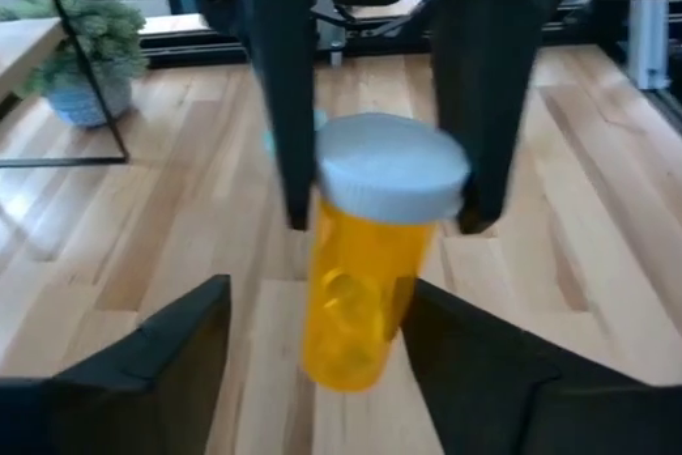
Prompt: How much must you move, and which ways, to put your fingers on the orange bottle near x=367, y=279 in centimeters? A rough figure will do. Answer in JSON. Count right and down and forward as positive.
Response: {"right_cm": 1, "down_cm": -1, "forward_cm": -2}

